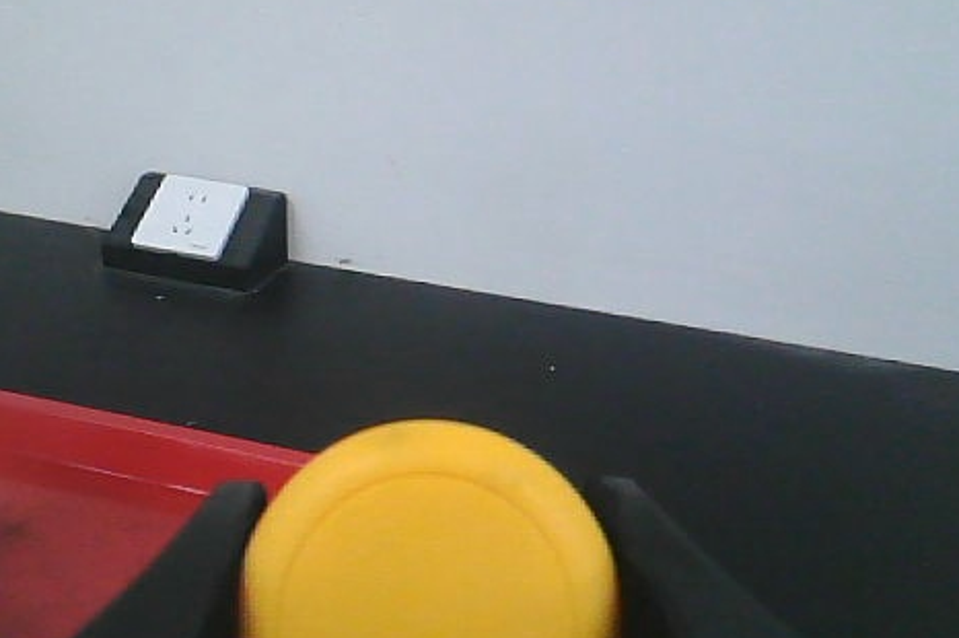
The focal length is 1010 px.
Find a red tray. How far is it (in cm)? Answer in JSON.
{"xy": [38, 505], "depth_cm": 60.4}
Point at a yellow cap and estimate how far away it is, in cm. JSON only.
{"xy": [431, 587], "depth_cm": 9.2}
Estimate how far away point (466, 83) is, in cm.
87.5
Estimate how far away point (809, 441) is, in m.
0.73
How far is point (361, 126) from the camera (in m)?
0.92
